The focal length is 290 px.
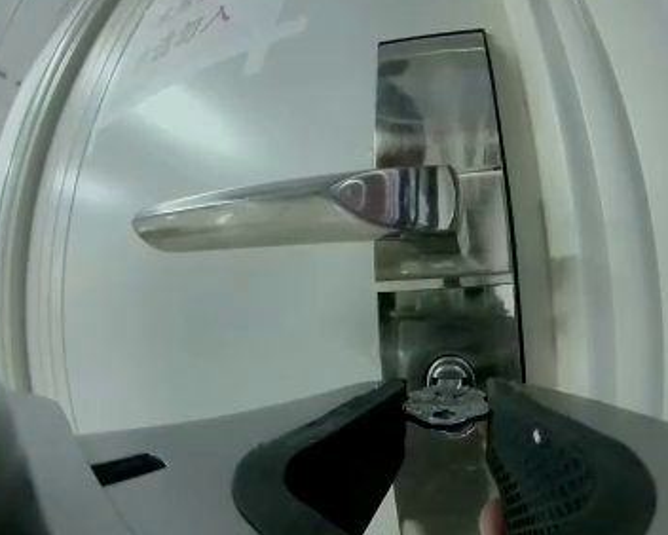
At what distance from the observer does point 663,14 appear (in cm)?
4.1

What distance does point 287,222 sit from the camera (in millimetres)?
96

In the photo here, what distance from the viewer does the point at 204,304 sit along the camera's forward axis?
0.19 meters

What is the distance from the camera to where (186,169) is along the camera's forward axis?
21.8cm

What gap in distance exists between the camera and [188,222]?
0.10 meters

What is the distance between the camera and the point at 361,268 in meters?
0.14

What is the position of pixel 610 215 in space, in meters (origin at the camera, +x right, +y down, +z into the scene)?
(0.096, -0.018, 0.070)

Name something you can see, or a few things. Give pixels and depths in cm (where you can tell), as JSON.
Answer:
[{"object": "lever handle", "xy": [298, 207], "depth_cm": 8.9}, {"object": "steel lock plate", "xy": [437, 103], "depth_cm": 12.6}, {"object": "small silver key", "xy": [445, 406]}]

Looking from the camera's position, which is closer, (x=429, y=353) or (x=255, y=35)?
(x=429, y=353)

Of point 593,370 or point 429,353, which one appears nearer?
point 593,370

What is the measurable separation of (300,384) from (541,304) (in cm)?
12.7

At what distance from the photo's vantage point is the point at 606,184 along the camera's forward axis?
0.07 meters

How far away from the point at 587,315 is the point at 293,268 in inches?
5.63

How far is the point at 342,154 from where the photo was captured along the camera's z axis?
15.6 cm

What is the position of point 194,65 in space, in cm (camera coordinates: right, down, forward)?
(-14.6, -18.4, 24.3)

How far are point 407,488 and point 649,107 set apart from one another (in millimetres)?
209

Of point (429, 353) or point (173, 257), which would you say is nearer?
point (429, 353)

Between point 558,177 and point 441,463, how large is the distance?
5.70 inches
